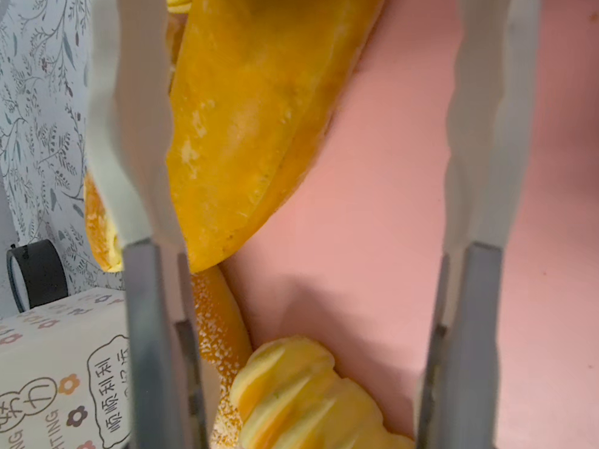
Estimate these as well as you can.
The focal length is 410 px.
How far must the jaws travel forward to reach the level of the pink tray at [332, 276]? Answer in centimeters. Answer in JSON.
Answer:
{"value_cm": 8.8}
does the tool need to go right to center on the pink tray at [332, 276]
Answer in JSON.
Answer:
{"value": true}
